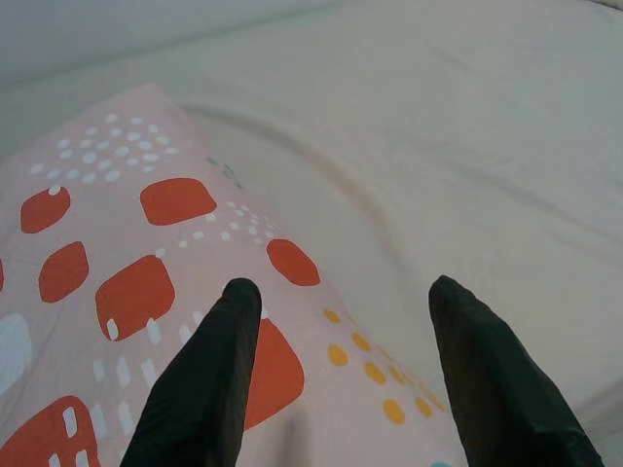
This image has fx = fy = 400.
Need depth of point [595, 172] from the camera. In cm, please.
=> about 50.7 centimeters
Need depth of point [122, 95] from the camera. In cm, please.
=> about 44.5 centimeters
Need depth of point [225, 248] from the camera. In cm, please.
=> about 29.3 centimeters
Need depth of point [437, 289] from the camera. In cm, please.
=> about 10.5 centimeters
Need depth of point [95, 433] from the camera. In cm, please.
=> about 21.2 centimeters
Need depth of point [187, 392] from the camera. In cm, please.
=> about 6.5 centimeters
